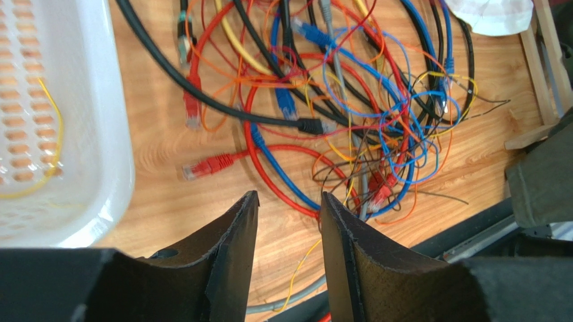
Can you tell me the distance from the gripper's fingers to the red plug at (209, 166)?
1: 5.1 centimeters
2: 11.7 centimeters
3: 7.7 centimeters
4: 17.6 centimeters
2
